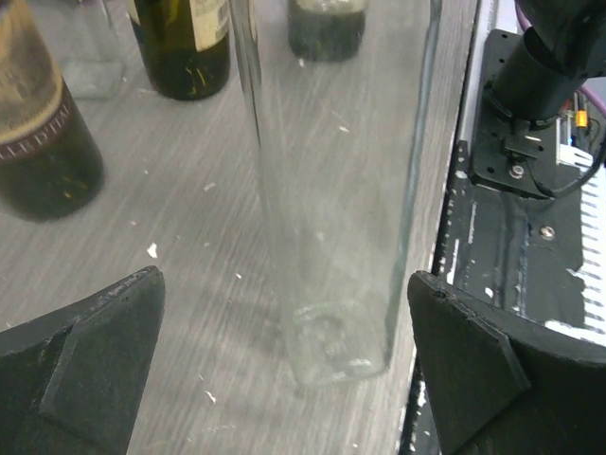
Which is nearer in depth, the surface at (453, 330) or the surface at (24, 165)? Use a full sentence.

Weighing the surface at (453, 330) against the surface at (24, 165) for camera distance, the nearer is the surface at (453, 330).

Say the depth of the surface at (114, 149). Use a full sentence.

Measured from the camera, the surface at (114, 149) is 0.320 m away.

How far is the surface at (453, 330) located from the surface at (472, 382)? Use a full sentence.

The distance from the surface at (453, 330) to the surface at (472, 382) is 0.015 m.

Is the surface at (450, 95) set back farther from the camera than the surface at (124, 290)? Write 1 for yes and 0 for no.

1

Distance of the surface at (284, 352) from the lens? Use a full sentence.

The surface at (284, 352) is at a depth of 0.261 m.

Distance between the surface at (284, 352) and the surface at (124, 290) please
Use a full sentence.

The real-world distance between the surface at (284, 352) and the surface at (124, 290) is approximately 0.161 m.

